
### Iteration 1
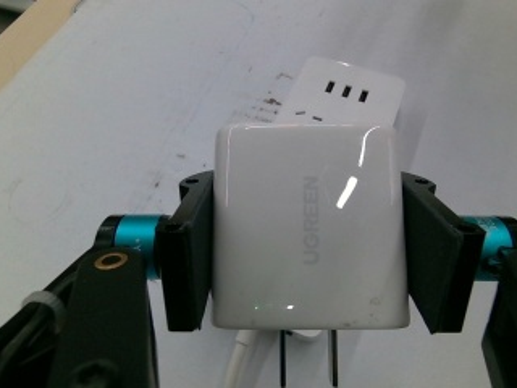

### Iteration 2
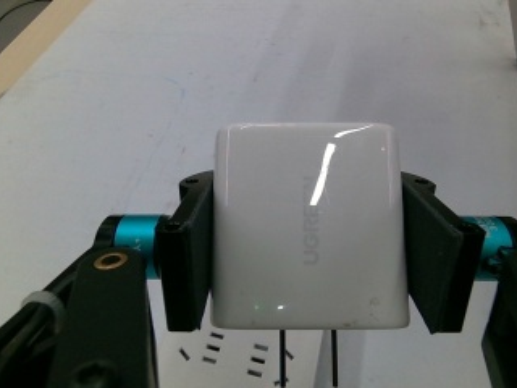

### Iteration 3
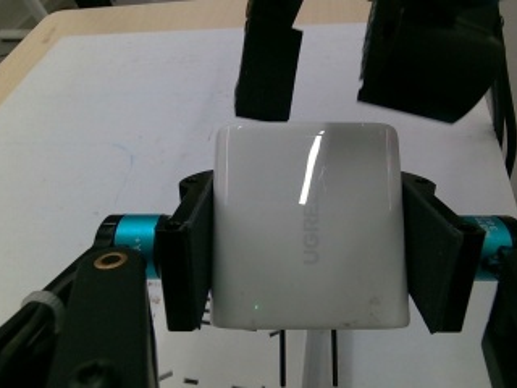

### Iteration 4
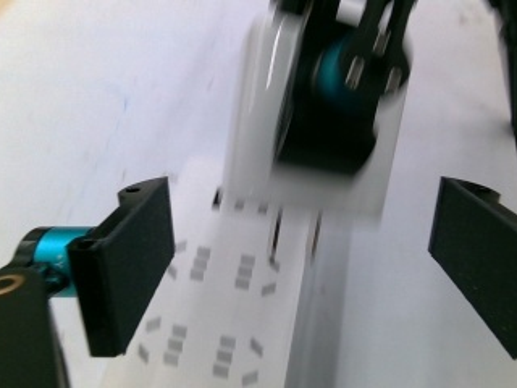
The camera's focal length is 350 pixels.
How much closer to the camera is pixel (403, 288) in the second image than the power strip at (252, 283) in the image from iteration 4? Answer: 108 millimeters.
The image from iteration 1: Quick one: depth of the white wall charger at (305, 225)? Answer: About 75 millimeters.
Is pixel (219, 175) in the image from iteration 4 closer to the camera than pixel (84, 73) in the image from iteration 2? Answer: Yep.
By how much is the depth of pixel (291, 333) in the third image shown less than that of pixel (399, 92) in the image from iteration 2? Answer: 127 millimeters.
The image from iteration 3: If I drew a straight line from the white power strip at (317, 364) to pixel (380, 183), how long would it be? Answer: About 154 millimeters.
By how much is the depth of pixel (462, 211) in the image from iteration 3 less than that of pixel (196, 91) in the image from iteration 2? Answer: 108 millimeters.
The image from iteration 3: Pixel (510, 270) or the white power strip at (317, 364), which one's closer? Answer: Pixel (510, 270).
